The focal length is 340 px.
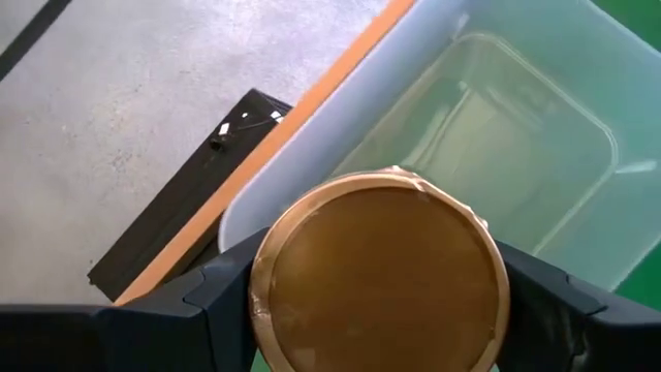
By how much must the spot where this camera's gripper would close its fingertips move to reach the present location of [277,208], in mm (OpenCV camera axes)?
(-35, -11, 40)

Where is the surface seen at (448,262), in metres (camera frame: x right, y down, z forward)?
(0.028, 0.018, 0.082)

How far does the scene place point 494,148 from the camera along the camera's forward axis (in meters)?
0.196

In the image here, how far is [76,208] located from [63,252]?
0.151 meters

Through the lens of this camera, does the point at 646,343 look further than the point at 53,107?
No

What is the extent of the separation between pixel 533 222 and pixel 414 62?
114 millimetres

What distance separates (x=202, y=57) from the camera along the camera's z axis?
3.667 feet

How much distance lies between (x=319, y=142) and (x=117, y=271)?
0.614 m

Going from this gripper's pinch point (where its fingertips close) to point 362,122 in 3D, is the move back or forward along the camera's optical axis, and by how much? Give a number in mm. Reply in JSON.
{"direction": "forward", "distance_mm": 69}

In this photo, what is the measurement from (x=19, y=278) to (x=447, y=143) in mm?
1464

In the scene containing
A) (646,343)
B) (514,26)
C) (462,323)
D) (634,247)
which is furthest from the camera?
(514,26)

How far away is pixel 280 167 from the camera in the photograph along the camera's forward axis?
132mm

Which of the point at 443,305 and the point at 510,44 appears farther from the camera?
the point at 510,44

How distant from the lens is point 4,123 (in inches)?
45.21

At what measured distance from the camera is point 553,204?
0.191m

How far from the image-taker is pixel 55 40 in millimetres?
1162

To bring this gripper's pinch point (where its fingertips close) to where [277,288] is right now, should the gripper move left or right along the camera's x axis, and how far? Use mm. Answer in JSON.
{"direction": "left", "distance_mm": 24}

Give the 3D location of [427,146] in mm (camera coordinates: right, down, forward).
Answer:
(56, -26, 199)

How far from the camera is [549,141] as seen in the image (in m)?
0.193

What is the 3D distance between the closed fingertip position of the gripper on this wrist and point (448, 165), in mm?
110

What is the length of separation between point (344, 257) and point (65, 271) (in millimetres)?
1357

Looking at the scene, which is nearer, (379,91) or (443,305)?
(443,305)

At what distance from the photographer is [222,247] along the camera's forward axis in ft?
0.407

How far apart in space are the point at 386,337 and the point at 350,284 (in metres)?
0.016

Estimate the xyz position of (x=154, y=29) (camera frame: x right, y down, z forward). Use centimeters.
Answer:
(-61.5, -55.0, 113.8)

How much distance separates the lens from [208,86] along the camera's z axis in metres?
1.107

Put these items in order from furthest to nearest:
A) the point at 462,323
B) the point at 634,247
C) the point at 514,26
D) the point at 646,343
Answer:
the point at 514,26 → the point at 634,247 → the point at 462,323 → the point at 646,343
